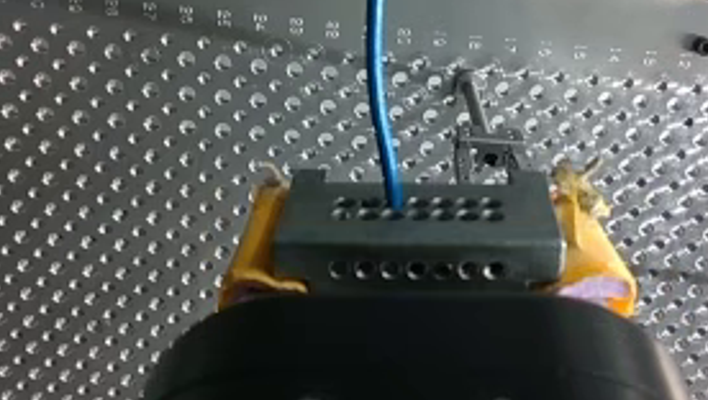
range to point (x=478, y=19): 17.4 in
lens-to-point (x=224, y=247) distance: 20.3 in
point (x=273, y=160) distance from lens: 19.2 in
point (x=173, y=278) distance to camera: 20.6 in
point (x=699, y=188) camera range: 18.6 in
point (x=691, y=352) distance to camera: 21.2 in
